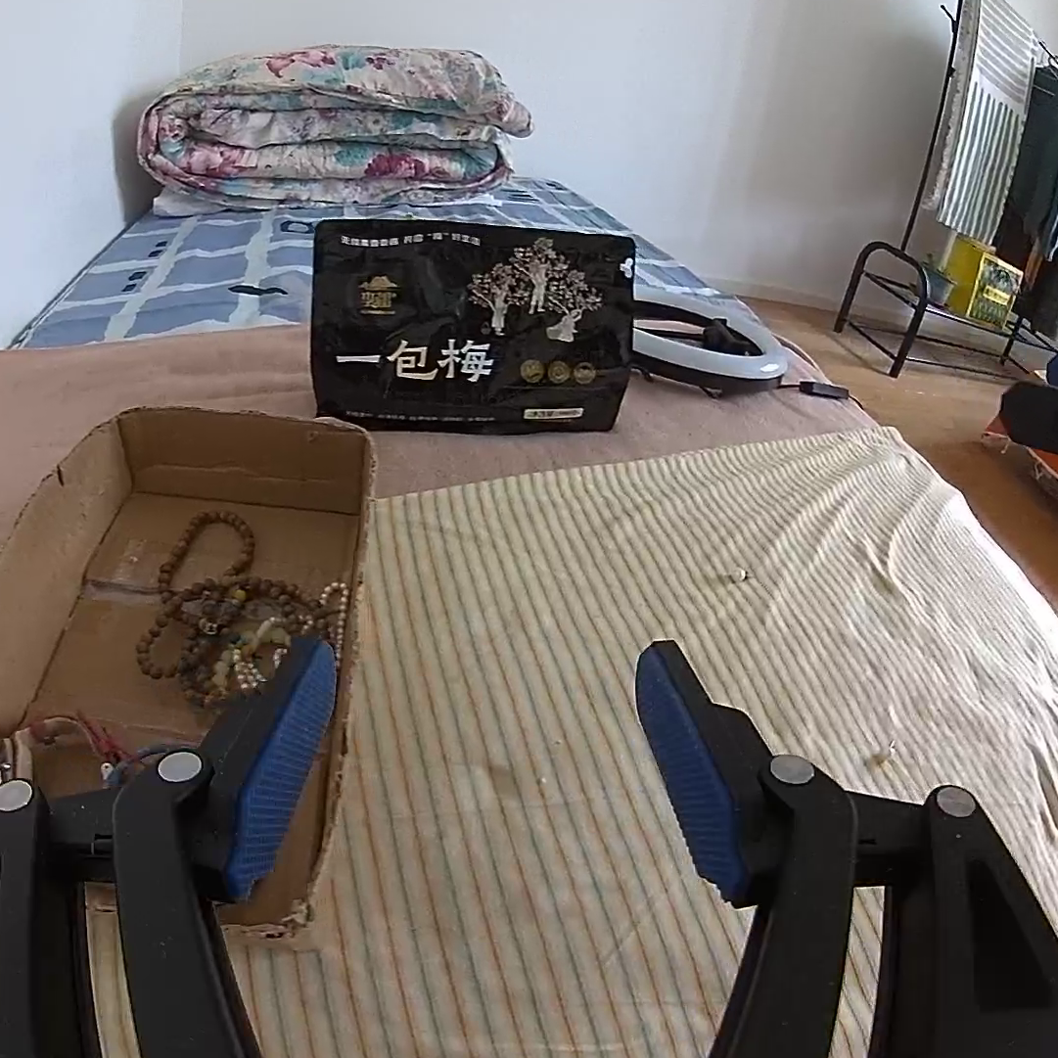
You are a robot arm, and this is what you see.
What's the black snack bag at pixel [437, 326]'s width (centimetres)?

15cm

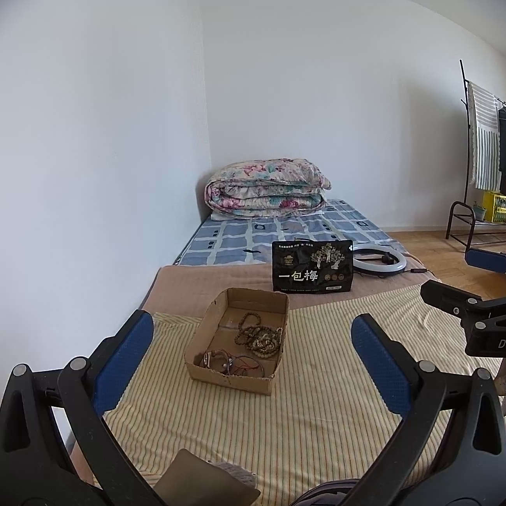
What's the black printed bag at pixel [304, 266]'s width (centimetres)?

15cm

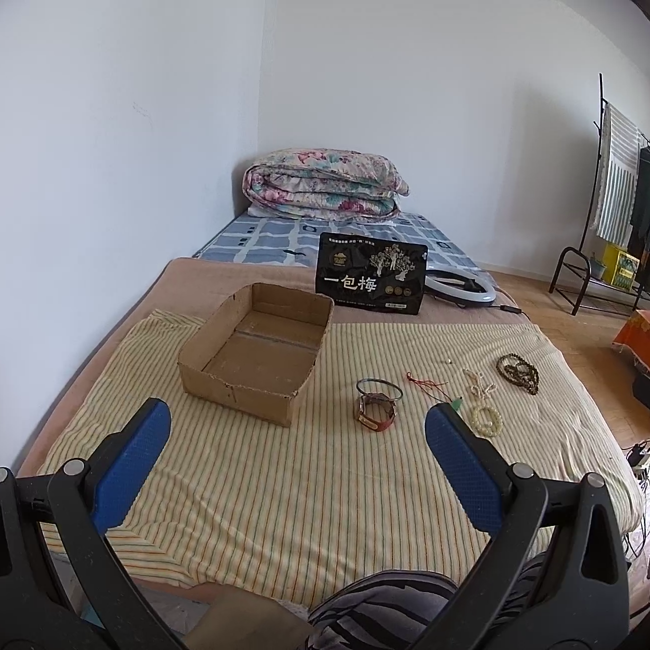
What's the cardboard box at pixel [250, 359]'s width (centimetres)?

19cm

